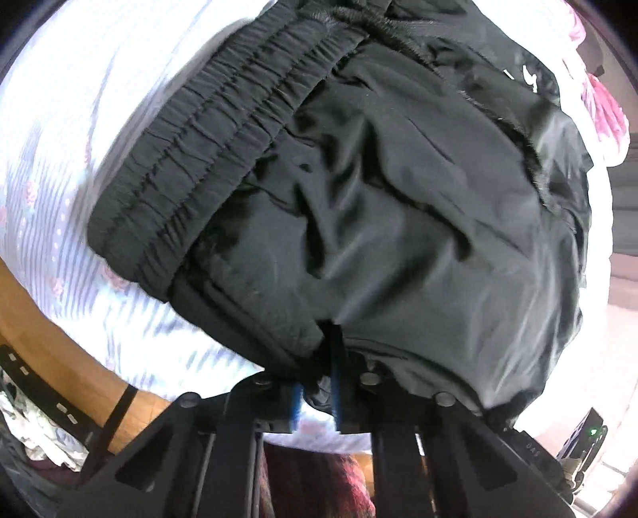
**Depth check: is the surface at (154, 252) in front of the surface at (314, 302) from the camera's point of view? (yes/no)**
Yes.

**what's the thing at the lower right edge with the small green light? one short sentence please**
it's a small black device with a lit green indicator.

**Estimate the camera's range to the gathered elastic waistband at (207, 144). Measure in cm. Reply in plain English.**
The depth of the gathered elastic waistband at (207, 144) is 8.1 centimetres.

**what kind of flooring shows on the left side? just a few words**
light brown, wood-like floor

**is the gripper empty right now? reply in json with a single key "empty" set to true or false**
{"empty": false}

